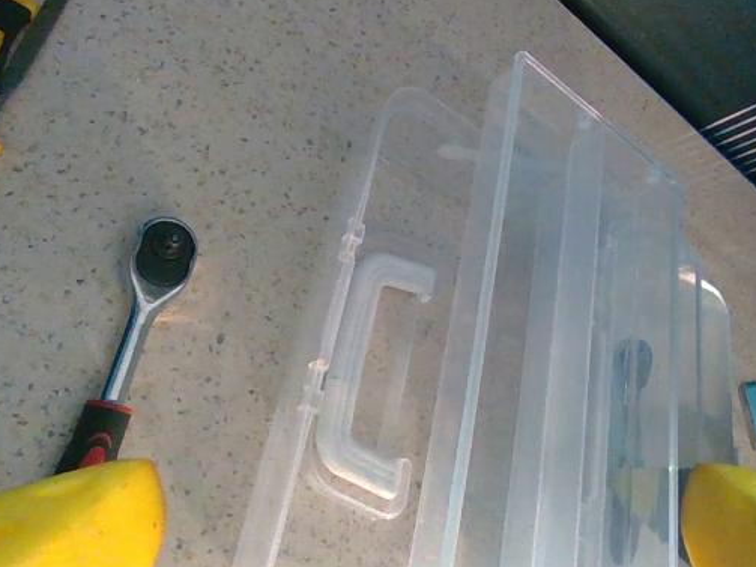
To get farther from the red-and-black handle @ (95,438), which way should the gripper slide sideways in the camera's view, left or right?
right

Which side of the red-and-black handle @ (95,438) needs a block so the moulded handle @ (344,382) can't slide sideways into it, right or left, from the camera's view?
right

